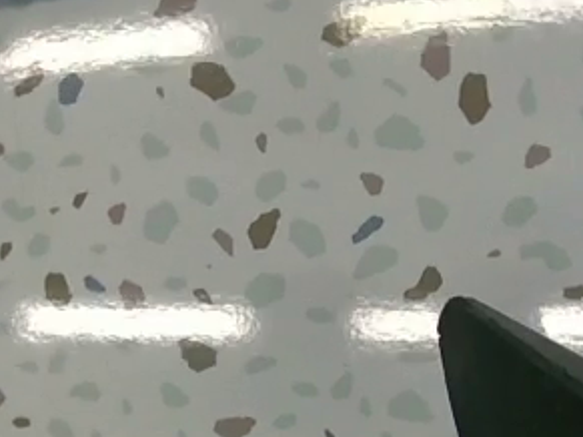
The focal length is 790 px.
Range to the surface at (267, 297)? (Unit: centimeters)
35.8

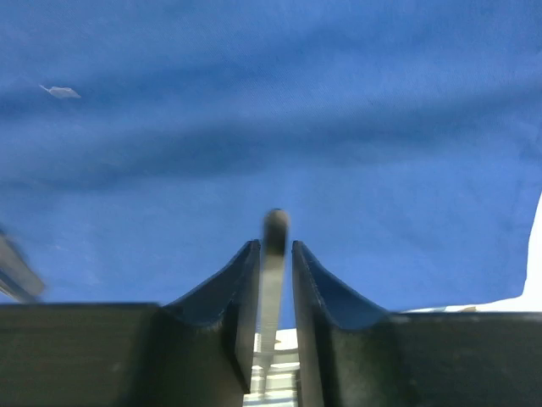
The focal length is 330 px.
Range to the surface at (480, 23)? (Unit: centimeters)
13.7

